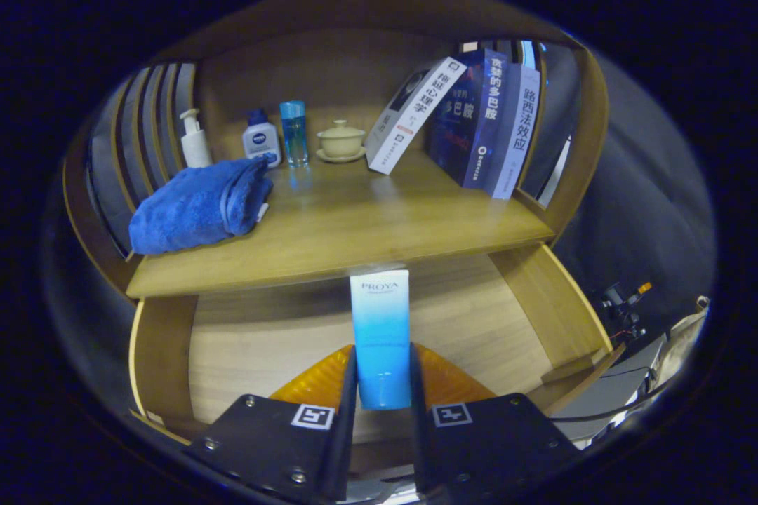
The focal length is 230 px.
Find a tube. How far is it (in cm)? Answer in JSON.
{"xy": [380, 337], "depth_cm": 13.5}
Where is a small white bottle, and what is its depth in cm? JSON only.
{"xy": [261, 140], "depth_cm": 28.8}
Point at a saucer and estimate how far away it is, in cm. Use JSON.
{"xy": [342, 159], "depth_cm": 33.4}
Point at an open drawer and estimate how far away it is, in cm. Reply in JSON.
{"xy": [268, 337], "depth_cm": 24.8}
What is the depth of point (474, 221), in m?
0.244
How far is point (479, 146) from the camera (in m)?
0.250
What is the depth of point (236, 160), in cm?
22.9
